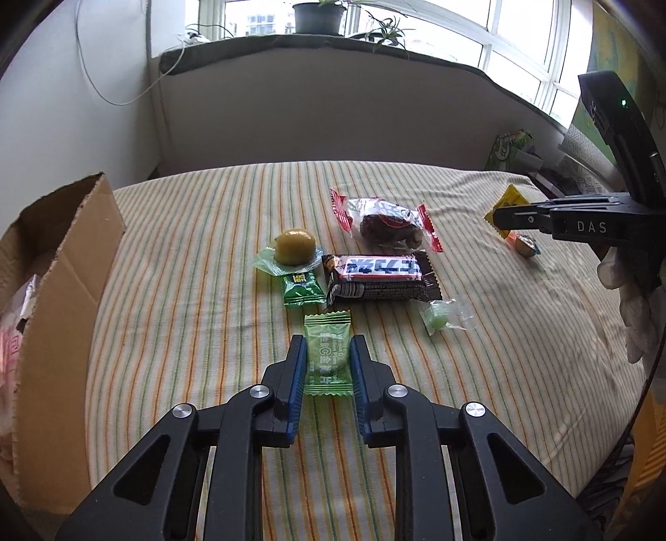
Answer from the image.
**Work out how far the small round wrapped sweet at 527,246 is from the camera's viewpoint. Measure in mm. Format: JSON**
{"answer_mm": 199}

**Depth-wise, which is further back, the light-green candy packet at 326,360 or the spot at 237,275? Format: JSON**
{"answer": "spot at 237,275"}

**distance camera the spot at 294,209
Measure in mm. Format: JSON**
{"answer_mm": 218}

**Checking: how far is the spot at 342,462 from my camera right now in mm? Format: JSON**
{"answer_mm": 97}

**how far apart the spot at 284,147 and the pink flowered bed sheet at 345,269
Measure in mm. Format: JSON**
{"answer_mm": null}

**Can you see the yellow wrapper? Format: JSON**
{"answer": true}

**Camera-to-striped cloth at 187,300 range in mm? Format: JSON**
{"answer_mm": 149}

